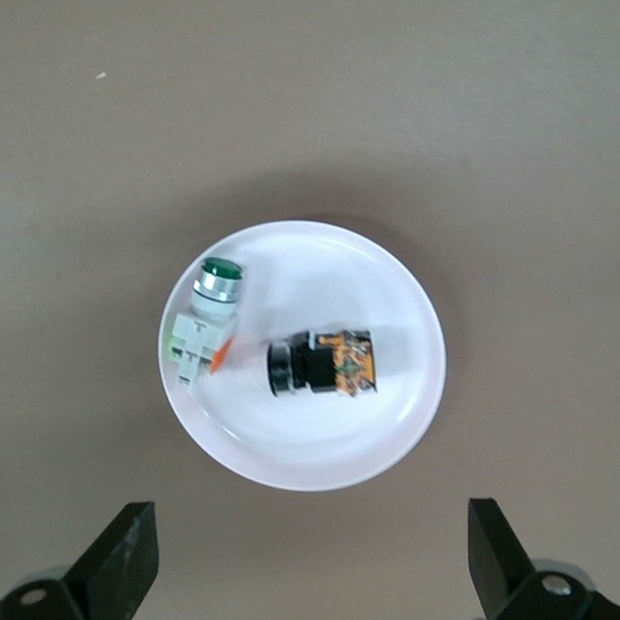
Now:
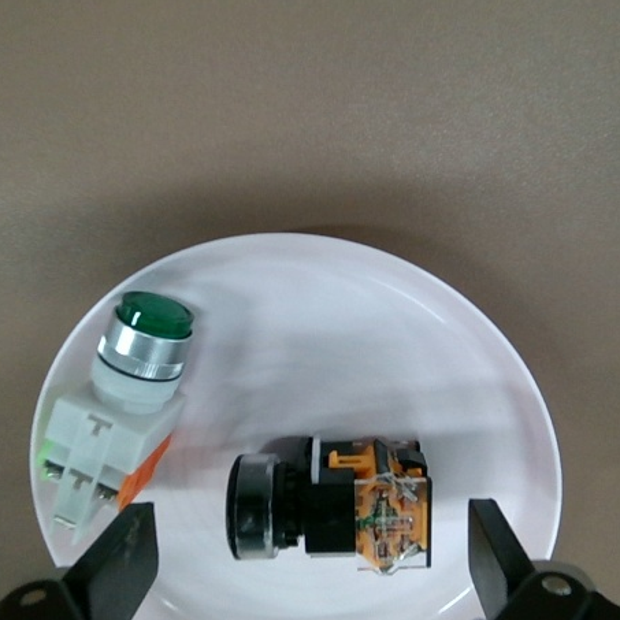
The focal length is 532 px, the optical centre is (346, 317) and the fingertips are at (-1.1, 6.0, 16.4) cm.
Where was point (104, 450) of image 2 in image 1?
[203, 339]
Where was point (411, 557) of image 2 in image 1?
[366, 388]
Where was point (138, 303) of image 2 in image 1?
[214, 263]
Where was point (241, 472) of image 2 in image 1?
[273, 351]
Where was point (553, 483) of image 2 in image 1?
[440, 355]
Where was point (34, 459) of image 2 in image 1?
[162, 349]
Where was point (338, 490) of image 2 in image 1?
[324, 352]
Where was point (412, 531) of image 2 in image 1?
[365, 373]
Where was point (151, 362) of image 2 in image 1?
[224, 292]
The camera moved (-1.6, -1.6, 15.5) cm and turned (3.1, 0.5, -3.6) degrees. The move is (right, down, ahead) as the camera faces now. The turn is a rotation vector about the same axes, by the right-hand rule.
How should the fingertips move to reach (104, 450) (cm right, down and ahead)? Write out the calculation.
Match in image 1: (203, 339)
Lens distortion: small
Without the rotation = (203, 339) rotated by (-3.1, -0.5, 3.6) degrees = (196, 359)
Shift in x = 196 - 104 = 92 px
Pixels from centre = 196 - 346 = -150 px
Depth = (focal length * move right - pixels from centre * move ahead) / shift = (532 * (-1.6) - (-150) * 15.5) / 92 = (-851.2 - (-2325)) / 92 = 1473.8 / 92 = 16.0 cm
Right of the camera: about -7.4 cm
Down from the camera: about 4.1 cm
Offset = (right, down, depth) - fingertips = (-7.4, 4.1, 16.0) - (-1.1, 6.0, 16.4) = (-6.3, -1.9, -0.4) cm
Between the fingers? no
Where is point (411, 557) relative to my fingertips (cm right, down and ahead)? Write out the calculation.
Match in image 1: (366, 388)
Lens distortion: small
Without the rotation = (366, 388) rotated by (-3.1, -0.5, 3.6) degrees = (356, 418)
Shift in y = 418 - 557 = -139 px
Pixels from centre = 418 - 317 = 101 px
Depth = (focal length * move down - pixels from centre * move ahead) / shift = (532 * (-1.6) - 101 * 15.5) / (-139) = (-851.2 - 1565.5) / (-139) = -2416.7 / (-139) = 17.4 cm
Right of the camera = (x - centre x) * depth / focal length = (411 - 346) * 17.4 / 532 = 2.1 cm
Down from the camera = (y - centre y) * depth / focal length = (557 - 317) * 17.4 / 532 = 7.8 cm
Offset = (right, down, depth) - fingertips = (2.1, 7.8, 17.4) - (-1.1, 6.0, 16.4) = (3.2, 1.8, 1.0) cm
Between the fingers? no
